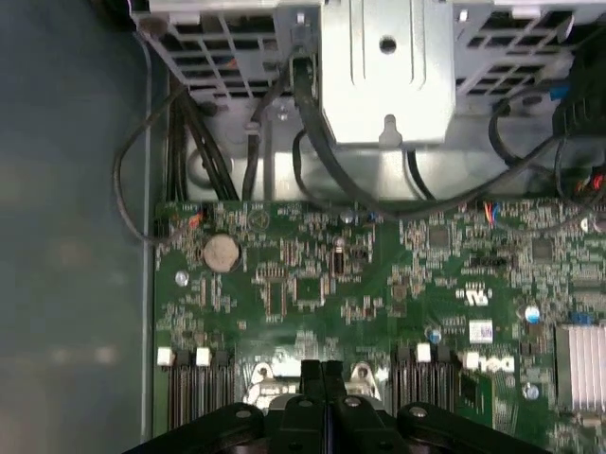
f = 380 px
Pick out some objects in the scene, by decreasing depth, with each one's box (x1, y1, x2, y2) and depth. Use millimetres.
1. black cable: [242, 65, 290, 201], 233 mm
2. black cable: [180, 95, 239, 201], 229 mm
3. black cable: [406, 149, 436, 201], 222 mm
4. black cable: [292, 130, 351, 215], 215 mm
5. black memory slot: [215, 366, 225, 408], 209 mm
6. green motherboard: [153, 199, 606, 453], 208 mm
7. black memory slot: [205, 365, 217, 413], 208 mm
8. black memory slot: [178, 368, 187, 427], 208 mm
9. black memory slot: [391, 363, 403, 414], 207 mm
10. black memory slot: [428, 364, 440, 405], 205 mm
11. black memory slot: [437, 364, 449, 409], 204 mm
12. black memory slot: [446, 365, 455, 411], 202 mm
13. black cable: [489, 82, 561, 178], 201 mm
14. silver heat sink: [556, 326, 606, 413], 198 mm
15. black cable: [294, 60, 556, 220], 145 mm

